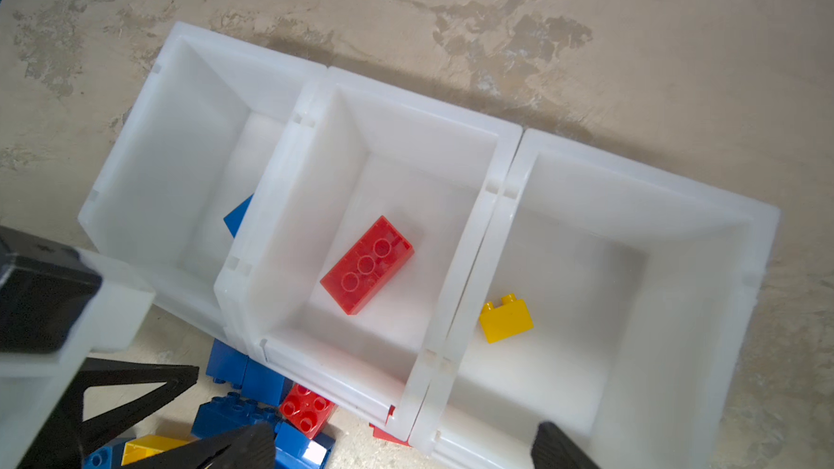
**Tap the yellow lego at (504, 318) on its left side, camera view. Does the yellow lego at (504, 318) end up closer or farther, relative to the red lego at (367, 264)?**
Farther

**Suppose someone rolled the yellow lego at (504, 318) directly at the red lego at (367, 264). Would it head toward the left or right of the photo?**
Left

